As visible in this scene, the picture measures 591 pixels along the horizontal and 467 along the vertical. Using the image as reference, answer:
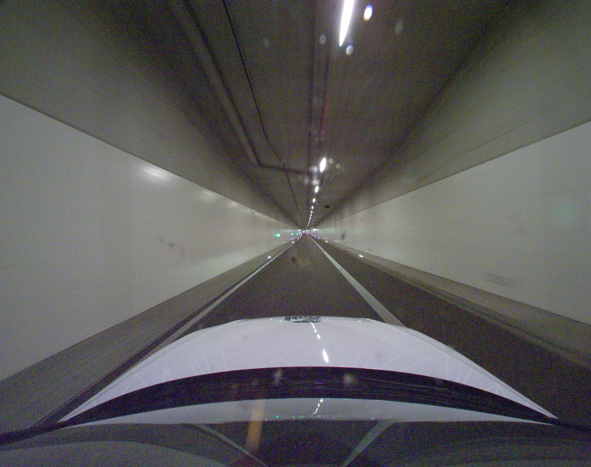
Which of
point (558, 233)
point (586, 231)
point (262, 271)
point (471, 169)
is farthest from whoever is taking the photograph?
point (262, 271)

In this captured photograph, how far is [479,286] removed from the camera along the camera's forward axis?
5.48m

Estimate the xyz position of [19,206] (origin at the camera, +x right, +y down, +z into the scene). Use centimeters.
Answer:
(-319, -28, 251)

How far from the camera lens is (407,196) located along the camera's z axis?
915cm

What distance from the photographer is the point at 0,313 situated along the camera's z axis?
2.32m

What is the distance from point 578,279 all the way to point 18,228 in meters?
7.66

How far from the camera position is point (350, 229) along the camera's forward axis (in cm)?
2121

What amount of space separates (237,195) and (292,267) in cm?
436

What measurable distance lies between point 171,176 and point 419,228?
8201 mm

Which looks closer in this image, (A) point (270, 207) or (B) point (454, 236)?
(B) point (454, 236)

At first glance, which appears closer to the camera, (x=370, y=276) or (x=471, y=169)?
(x=471, y=169)

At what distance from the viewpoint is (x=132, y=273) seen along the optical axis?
414 cm

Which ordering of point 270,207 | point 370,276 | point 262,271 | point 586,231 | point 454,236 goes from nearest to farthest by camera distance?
point 586,231 → point 454,236 → point 370,276 → point 262,271 → point 270,207

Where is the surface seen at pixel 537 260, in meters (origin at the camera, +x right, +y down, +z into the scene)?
(4.39, 0.52, 4.09)

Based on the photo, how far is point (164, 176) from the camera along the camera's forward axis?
5.19 m

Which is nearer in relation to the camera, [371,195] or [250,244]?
[250,244]

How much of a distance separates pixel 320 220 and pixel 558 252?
5843 cm

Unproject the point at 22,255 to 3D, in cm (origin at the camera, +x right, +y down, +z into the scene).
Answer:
(-317, 27, 253)

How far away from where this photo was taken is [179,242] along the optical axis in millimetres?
5696

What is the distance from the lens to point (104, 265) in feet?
11.7

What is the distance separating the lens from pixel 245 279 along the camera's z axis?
7.49 metres

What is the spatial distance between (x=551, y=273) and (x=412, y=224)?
501cm

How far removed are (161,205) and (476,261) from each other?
773 cm
